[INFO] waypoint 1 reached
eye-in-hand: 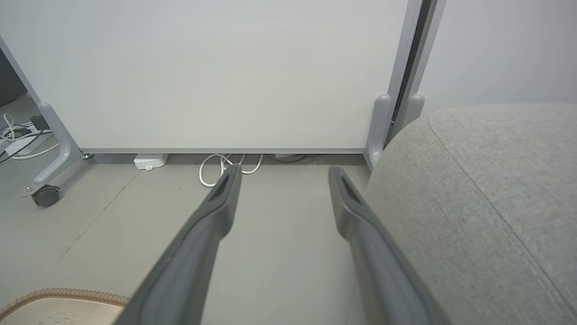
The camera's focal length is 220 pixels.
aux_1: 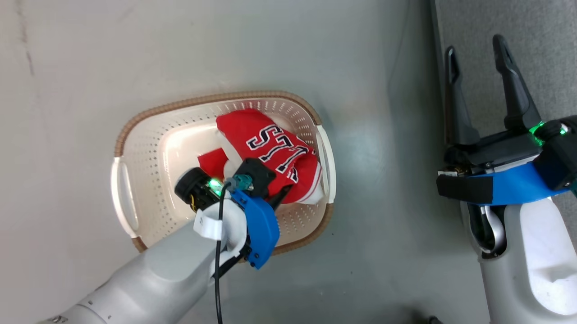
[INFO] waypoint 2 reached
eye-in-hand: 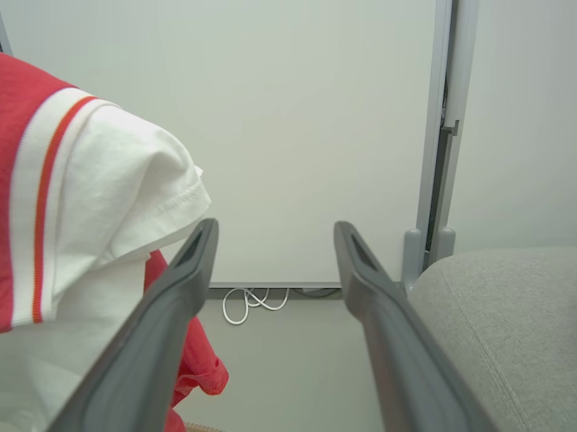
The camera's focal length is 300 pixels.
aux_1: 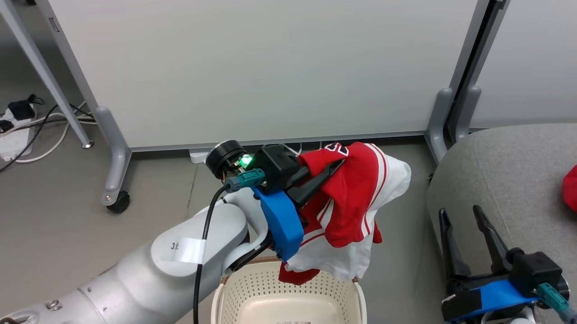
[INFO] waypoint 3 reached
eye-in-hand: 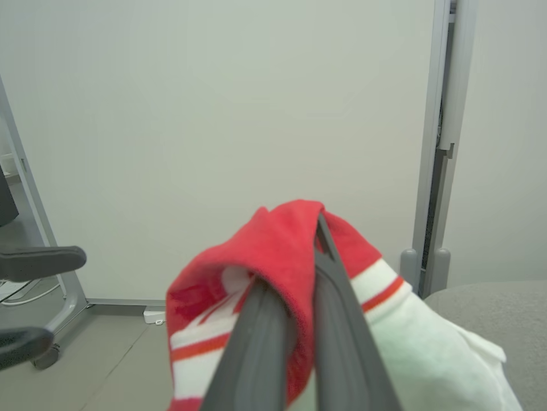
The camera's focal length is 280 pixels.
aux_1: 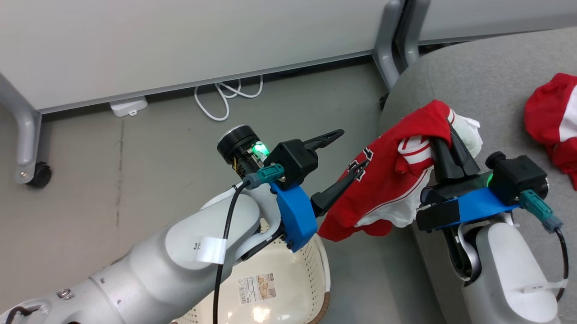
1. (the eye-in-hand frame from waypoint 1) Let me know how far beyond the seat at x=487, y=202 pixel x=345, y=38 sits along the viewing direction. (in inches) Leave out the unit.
12.4
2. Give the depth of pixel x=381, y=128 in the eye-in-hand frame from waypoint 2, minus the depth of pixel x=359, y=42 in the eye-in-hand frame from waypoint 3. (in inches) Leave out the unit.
5.3
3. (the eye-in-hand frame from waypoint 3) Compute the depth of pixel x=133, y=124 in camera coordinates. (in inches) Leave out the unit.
26.0
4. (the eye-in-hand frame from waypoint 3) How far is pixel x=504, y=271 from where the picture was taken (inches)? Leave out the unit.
25.3
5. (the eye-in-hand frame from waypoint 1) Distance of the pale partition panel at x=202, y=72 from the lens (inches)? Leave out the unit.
21.0
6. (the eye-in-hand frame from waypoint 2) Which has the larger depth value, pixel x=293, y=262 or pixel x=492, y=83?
pixel x=293, y=262
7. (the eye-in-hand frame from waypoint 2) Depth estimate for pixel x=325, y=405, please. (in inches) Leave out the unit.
23.3
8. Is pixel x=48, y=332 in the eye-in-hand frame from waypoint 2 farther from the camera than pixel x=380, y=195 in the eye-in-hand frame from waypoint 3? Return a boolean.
false
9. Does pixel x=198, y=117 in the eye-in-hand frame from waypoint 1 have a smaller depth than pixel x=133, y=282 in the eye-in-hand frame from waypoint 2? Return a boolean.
false
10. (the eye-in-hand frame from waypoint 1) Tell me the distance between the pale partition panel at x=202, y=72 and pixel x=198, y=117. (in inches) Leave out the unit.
5.1
